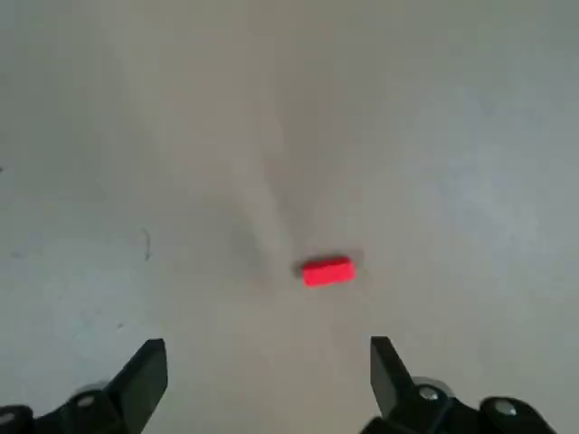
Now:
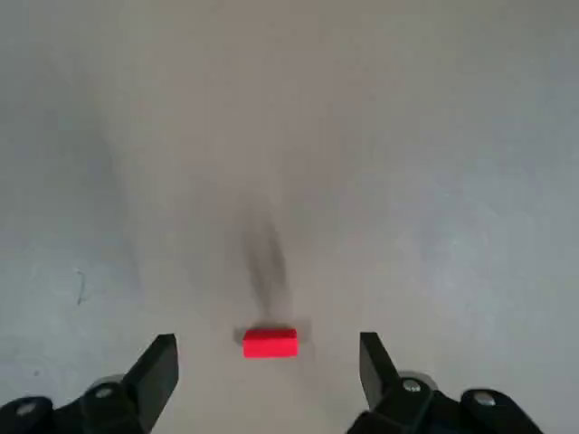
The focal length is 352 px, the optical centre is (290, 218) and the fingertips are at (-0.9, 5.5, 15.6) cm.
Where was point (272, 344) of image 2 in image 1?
[329, 270]
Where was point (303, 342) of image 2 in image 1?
[358, 267]
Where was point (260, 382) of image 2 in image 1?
[321, 309]
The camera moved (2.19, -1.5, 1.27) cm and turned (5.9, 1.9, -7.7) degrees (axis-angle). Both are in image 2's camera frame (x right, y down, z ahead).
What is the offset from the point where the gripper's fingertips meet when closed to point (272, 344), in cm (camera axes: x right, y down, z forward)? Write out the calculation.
In image 1: (329, 270)
Lens distortion: small
With the camera's turn undone = (329, 270) rotated by (-5.9, -1.9, 7.7) degrees = (308, 312)
Shift in x = 308 - 272 = 36 px
Pixels from centre = 308 - 290 = 18 px
Depth = (focal length * move right - pixels from centre * move ahead) / shift = (352 * 2.19 - 18 * 1.27) / 36 = (770.88 - 22.86) / 36 = 748.02 / 36 = 20.8 cm
Right of the camera = (x - centre x) * depth / focal length = (272 - 290) * 20.8 / 352 = -1.1 cm
Down from the camera = (y - centre y) * depth / focal length = (344 - 218) * 20.8 / 352 = 7.4 cm
From the fingertips = (right, down, depth) - fingertips = (-1.1, 7.4, 20.8) - (-0.9, 5.5, 15.6) = (-0.2, 1.9, 5.2) cm
Between the fingers? no
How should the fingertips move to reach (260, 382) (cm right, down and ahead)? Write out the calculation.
In image 1: (321, 309)
Lens distortion: small
With the camera's turn undone = (321, 309) rotated by (-5.9, -1.9, 7.7) degrees = (295, 351)
Shift in x = 295 - 260 = 35 px
Pixels from centre = 295 - 290 = 5 px
Depth = (focal length * move right - pixels from centre * move ahead) / shift = (352 * 2.19 - 5 * 1.27) / 35 = (770.88 - 6.35) / 35 = 764.53 / 35 = 21.8 cm
Right of the camera = (x - centre x) * depth / focal length = (260 - 290) * 21.8 / 352 = -1.9 cm
Down from the camera = (y - centre y) * depth / focal length = (382 - 218) * 21.8 / 352 = 10.2 cm
From the fingertips = (right, down, depth) - fingertips = (-1.9, 10.2, 21.8) - (-0.9, 5.5, 15.6) = (-1.0, 4.7, 6.2) cm
Between the fingers? no
